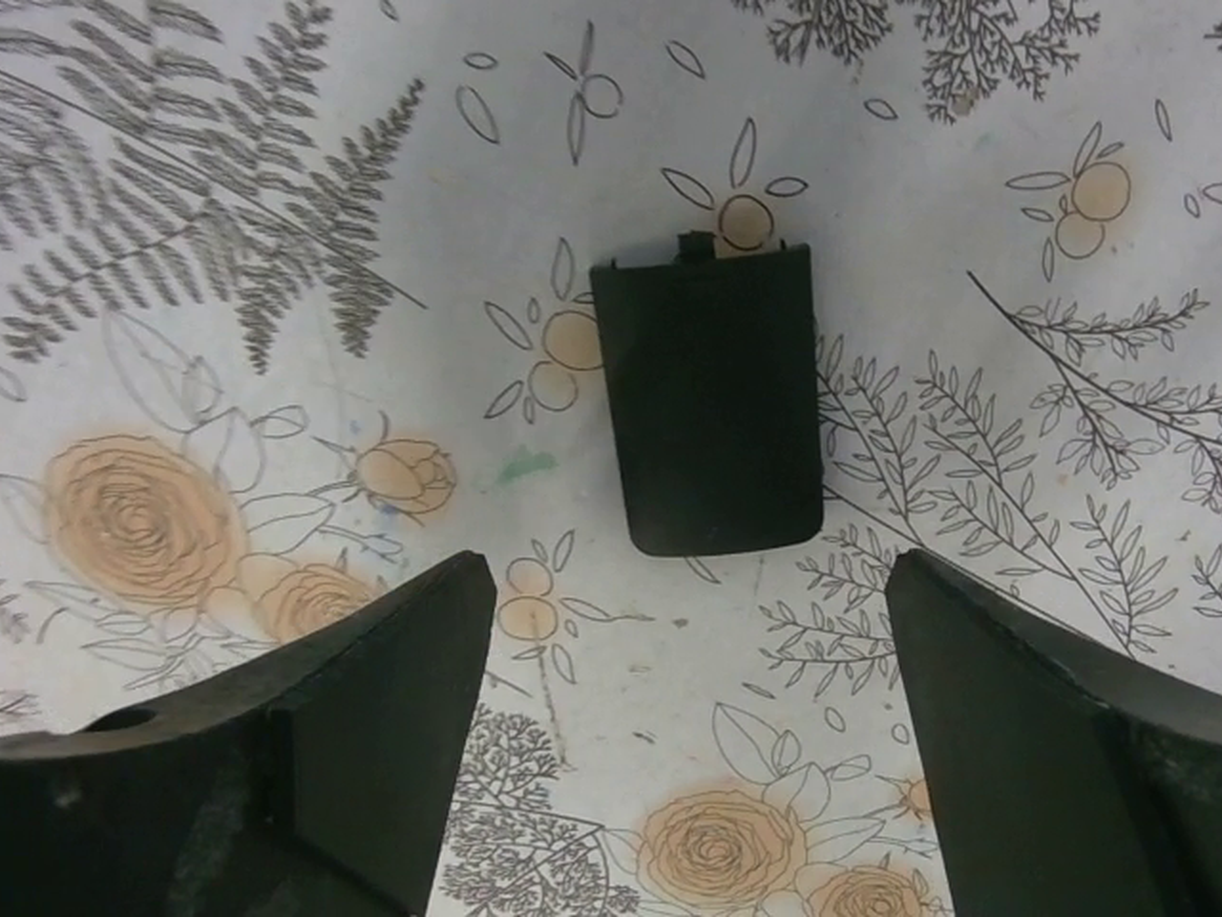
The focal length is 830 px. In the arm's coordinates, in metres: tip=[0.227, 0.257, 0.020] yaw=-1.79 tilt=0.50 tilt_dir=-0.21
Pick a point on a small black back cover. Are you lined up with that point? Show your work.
Small black back cover: pixel (705, 323)
Going straight down, the gripper lands at: (689, 540)
Gap right in the image ~ 0.003 m
Gap up in the image ~ 0.043 m
Image right, in the arm's axes = (cos(yaw), sin(yaw)) = (cos(-1.79), sin(-1.79)) = (-0.217, -0.976)
Image up, in the arm's axes = (-sin(yaw), cos(yaw)) = (0.976, -0.217)
Move = gap right * image right + gap up * image up = 0.003 * (-0.217, -0.976) + 0.043 * (0.976, -0.217) = (0.041, -0.012) m
Goal = tip + move = (0.227, 0.257) + (0.041, -0.012) = (0.268, 0.245) m
Length of the move = sqrt(0.041**2 + (-0.012)**2) = 0.043 m
Lined up (within 0.02 m)? 0.043 >= 0.02, so no
